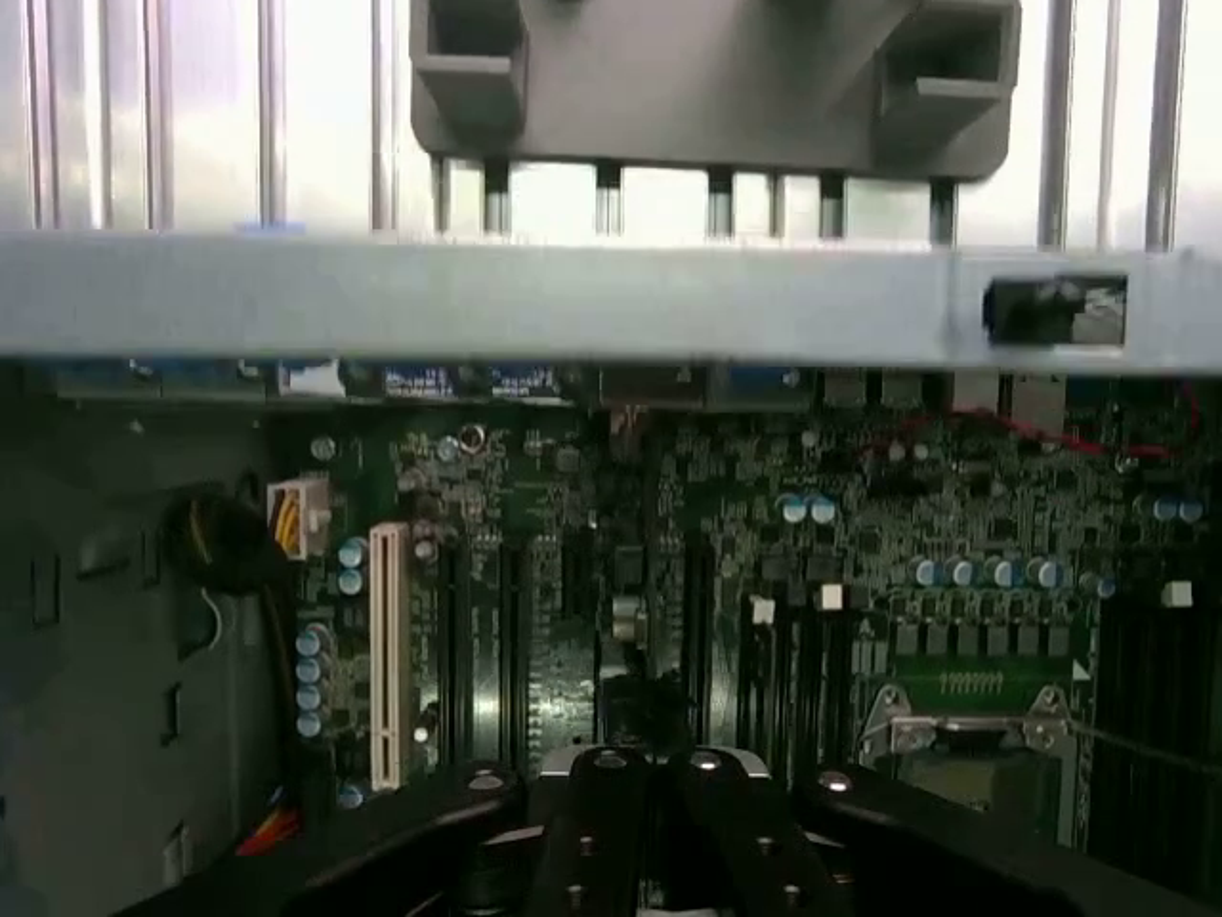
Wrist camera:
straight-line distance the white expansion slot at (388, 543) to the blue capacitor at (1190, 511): 11 inches.
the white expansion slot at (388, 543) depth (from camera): 9 inches.
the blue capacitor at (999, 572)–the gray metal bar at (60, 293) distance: 10 inches.
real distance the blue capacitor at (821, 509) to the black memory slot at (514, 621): 4 inches.
